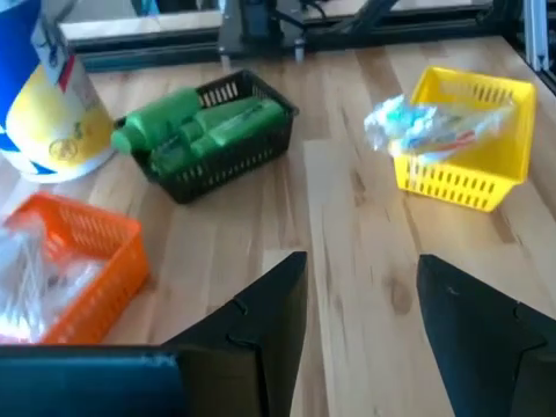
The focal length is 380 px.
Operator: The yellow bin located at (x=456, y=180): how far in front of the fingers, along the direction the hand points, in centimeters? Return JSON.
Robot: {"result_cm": 21.5}
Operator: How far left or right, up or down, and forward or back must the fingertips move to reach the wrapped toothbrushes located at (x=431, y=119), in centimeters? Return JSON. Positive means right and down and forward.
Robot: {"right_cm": 6.8, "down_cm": -2.3, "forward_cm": 20.2}
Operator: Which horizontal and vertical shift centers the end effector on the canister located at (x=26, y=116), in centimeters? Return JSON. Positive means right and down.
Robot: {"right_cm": -28.5, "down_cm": -2.2}
